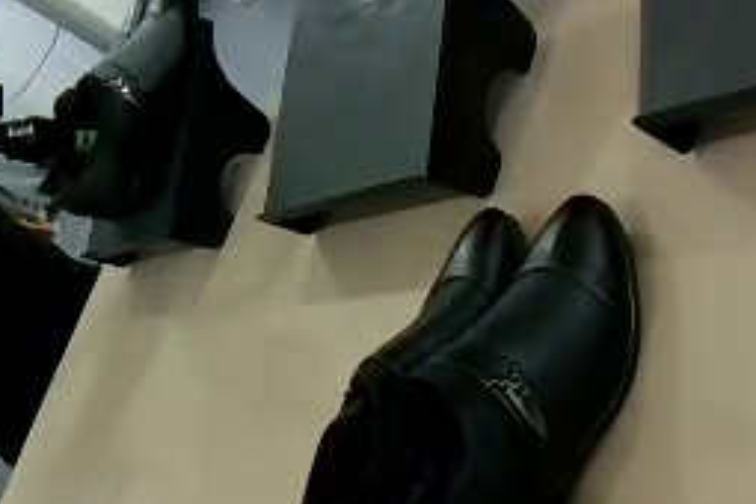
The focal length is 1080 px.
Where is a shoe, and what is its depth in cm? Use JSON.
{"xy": [508, 407], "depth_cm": 55.1}
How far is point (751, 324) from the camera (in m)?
0.535
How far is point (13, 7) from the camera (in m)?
4.273
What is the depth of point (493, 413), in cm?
54.9
